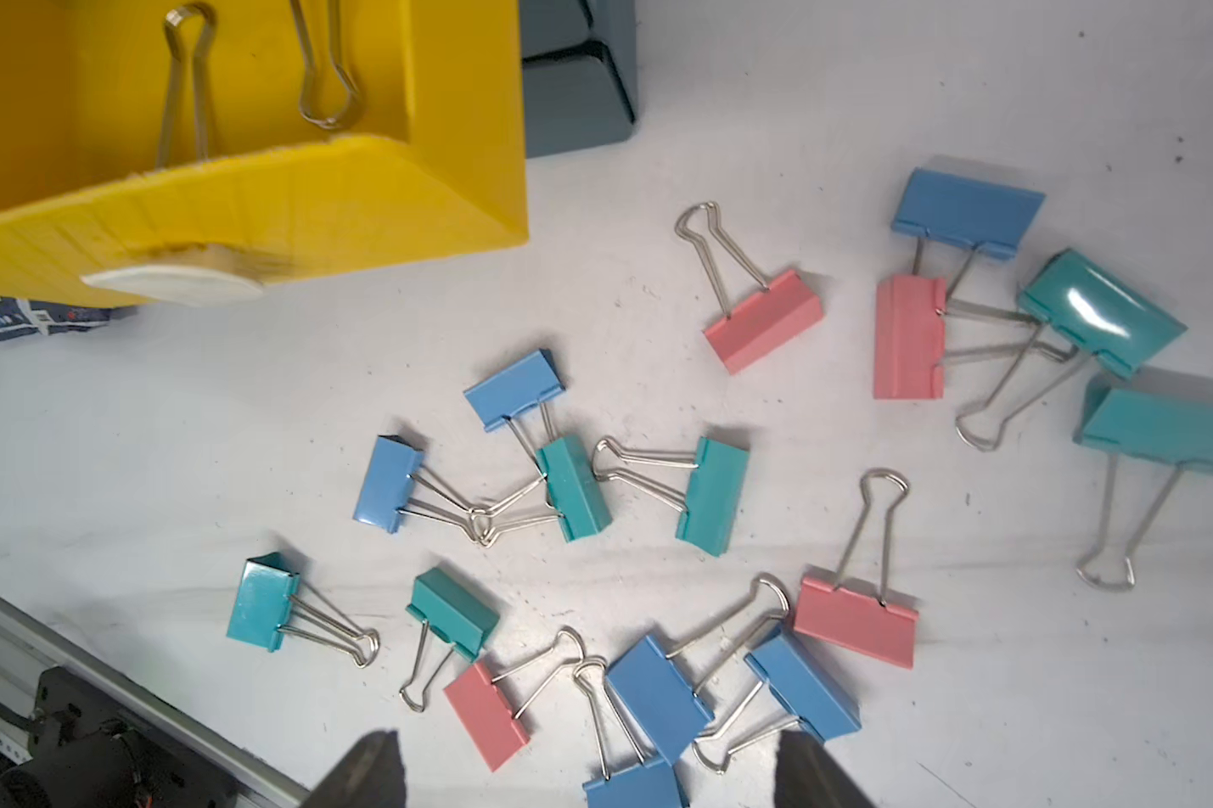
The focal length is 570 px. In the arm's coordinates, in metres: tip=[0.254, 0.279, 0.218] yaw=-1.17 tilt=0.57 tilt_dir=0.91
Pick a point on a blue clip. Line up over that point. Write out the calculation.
Blue clip: at (520, 385)
Spot straight below the gripper: (711, 555)
Error right in the image ≈ -0.101 m
Error up in the image ≈ 0.083 m
Image right, in the arm's axes = (cos(yaw), sin(yaw)) = (cos(-1.17), sin(-1.17)) = (0.390, -0.921)
Image up, in the arm's axes = (-sin(yaw), cos(yaw)) = (0.921, 0.390)
Move = error right · image right + error up · image up = -0.101 · (0.390, -0.921) + 0.083 · (0.921, 0.390) = (0.037, 0.125) m
New position = tip + move = (0.254, 0.279) + (0.037, 0.125) = (0.291, 0.404) m
Distance to move = √(0.037² + 0.125²) = 0.130 m
Lined up before the move (within 0.02 m)? 0.130 ≥ 0.02, so no
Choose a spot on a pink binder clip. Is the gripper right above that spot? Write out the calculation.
Pink binder clip: at (843, 615)
Spot straight below the gripper: (711, 555)
Error right in the image ≈ 0.061 m
Error up in the image ≈ -0.020 m
Image right, in the arm's axes = (cos(yaw), sin(yaw)) = (cos(-1.17), sin(-1.17)) = (0.390, -0.921)
Image up, in the arm's axes = (-sin(yaw), cos(yaw)) = (0.921, 0.390)
Move = error right · image right + error up · image up = 0.061 · (0.390, -0.921) + (-0.020) · (0.921, 0.390) = (0.005, -0.064) m
New position = tip + move = (0.254, 0.279) + (0.005, -0.064) = (0.259, 0.215) m
Distance to move = √(0.005² + (-0.064)²) = 0.064 m
Lined up (within 0.02 m)? 0.064 ≥ 0.02, so no
